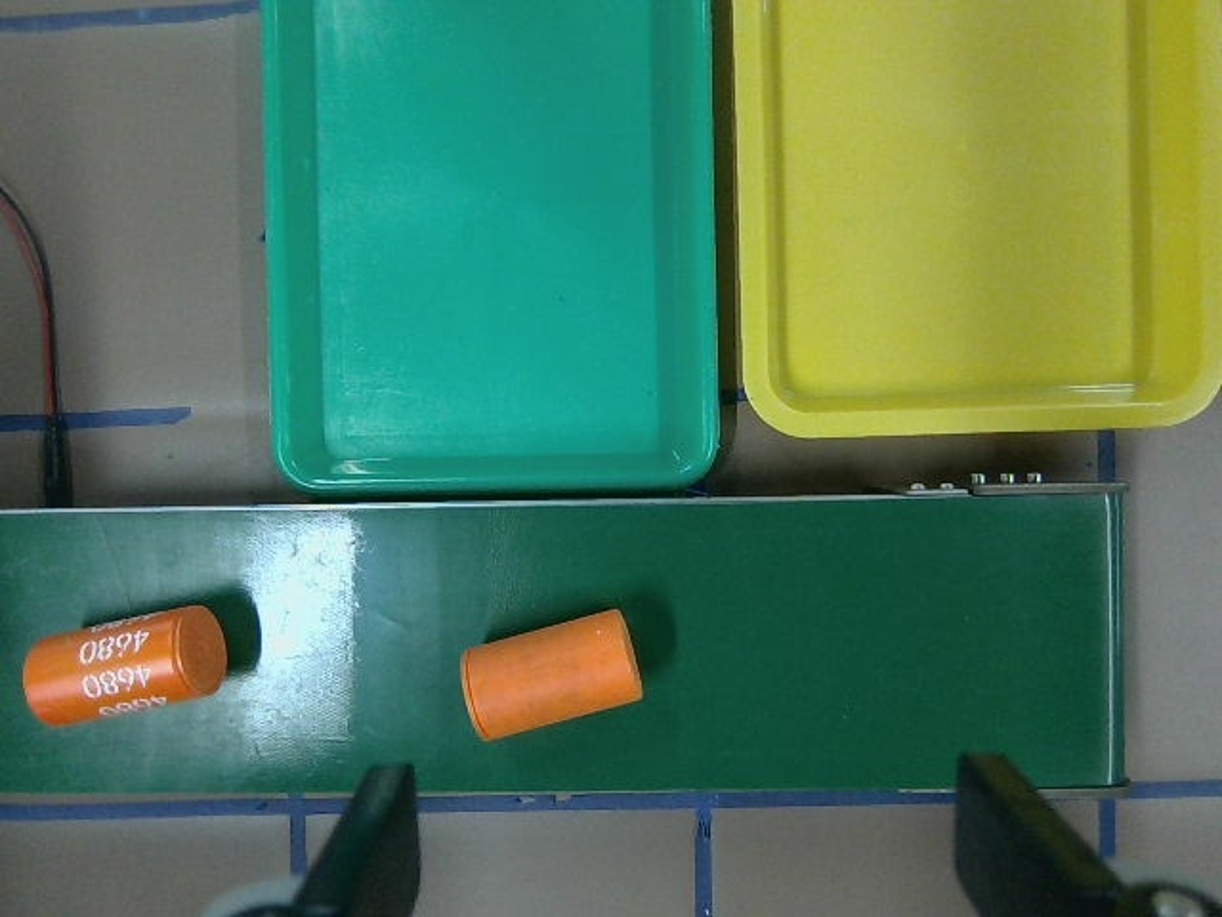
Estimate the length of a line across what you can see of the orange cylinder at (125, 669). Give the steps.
Physical span ≈ 4.6 cm
Endpoints: (115, 621), (134, 711)
Span in pixels = sqrt((134 - 115)^2 + (711 - 621)^2) = 92 px
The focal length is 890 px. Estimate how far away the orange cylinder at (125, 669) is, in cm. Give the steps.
Distance = focal length * physical span / span in pixels = 890 * 4.6 / 92 = 44.5 cm
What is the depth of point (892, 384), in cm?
51.5
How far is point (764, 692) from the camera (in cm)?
45.5
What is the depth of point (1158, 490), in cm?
51.3
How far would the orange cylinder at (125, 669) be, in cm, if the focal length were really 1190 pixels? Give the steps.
Distance = focal length * physical span / span in pixels = 1190 * 4.6 / 92 = 59.5 cm
